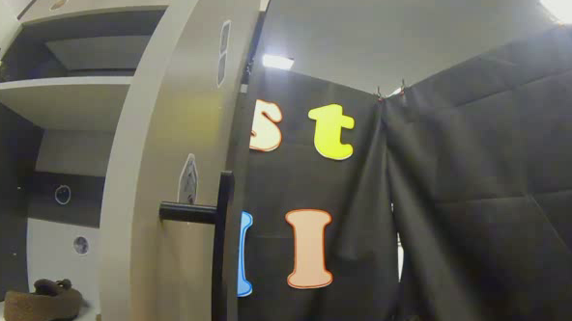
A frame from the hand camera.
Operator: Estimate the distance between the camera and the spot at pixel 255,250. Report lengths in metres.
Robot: 0.958 metres.
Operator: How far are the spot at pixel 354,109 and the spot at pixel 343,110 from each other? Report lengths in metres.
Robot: 0.051 metres.
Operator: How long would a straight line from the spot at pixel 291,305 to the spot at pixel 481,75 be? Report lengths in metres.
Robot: 1.046 metres.
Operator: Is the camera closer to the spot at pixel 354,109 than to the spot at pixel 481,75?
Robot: No.
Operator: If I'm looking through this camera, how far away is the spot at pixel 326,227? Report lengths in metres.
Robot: 1.036 metres.
